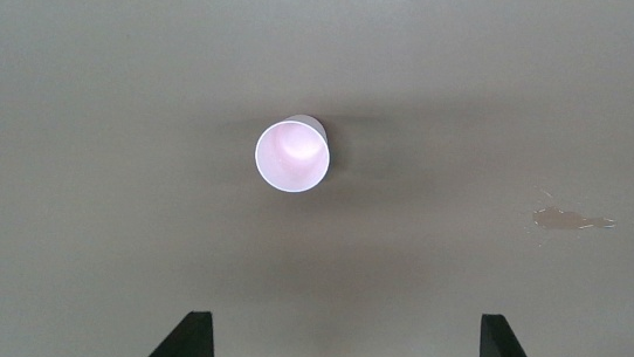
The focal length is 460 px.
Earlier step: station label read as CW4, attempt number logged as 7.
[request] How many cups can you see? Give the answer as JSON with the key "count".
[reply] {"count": 1}
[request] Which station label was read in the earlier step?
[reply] The station label was CW4.
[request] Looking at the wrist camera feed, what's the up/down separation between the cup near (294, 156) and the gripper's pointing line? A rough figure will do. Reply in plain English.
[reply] To bring the jaws onto the cup near (294, 156) vertically in the wrist view, the gripper should travel 24 millimeters up.
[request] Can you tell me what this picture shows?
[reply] A white cup seen from above on a smooth grey surface, with a small spill of liquid off to the right and two dark gripper fingers at the bottom edge.
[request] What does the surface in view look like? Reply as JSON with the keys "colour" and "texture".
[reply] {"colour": "grey", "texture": "smooth"}
